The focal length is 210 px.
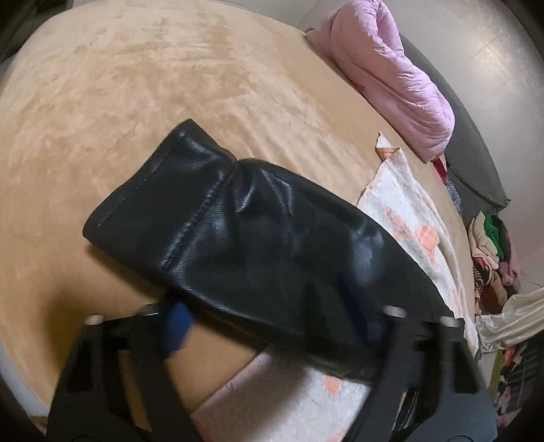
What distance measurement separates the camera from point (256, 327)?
0.319 ft

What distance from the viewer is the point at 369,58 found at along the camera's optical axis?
0.52 metres

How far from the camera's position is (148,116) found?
13.9 cm

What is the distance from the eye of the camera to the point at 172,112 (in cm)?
15.7

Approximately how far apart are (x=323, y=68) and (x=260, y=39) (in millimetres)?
249

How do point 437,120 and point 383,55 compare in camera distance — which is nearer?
point 383,55

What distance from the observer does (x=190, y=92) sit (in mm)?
181

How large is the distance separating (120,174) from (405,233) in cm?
35.1

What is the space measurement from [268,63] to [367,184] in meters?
0.28

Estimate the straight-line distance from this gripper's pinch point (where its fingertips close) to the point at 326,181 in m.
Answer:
0.14

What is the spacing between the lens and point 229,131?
18.5 centimetres

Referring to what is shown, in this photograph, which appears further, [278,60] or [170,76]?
[278,60]

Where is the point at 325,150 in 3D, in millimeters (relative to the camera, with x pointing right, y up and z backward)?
(73, 87, -264)

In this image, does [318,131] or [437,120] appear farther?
[437,120]

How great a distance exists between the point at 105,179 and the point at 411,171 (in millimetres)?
728

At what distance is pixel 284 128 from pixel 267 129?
0.03 metres

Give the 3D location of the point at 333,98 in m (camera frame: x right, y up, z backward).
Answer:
(0.138, 0.266, -0.403)

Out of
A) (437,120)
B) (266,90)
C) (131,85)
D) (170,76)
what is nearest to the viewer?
(131,85)

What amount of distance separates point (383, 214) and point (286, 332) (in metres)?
0.23

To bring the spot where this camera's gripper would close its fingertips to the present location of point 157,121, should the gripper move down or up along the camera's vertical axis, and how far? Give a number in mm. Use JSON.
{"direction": "up", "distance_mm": 114}

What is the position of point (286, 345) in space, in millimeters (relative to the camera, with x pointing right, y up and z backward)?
(9, -73, -101)

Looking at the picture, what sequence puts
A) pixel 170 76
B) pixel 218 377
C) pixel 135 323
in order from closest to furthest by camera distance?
pixel 135 323
pixel 218 377
pixel 170 76

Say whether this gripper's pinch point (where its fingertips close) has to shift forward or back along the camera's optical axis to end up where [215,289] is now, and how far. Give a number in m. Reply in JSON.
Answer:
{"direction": "back", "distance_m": 0.036}

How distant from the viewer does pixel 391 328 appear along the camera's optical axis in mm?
63

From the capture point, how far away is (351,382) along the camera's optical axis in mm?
121

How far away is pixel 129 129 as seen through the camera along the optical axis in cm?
12.5

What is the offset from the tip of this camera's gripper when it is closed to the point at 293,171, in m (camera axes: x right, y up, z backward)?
(0.023, 0.080, -0.077)
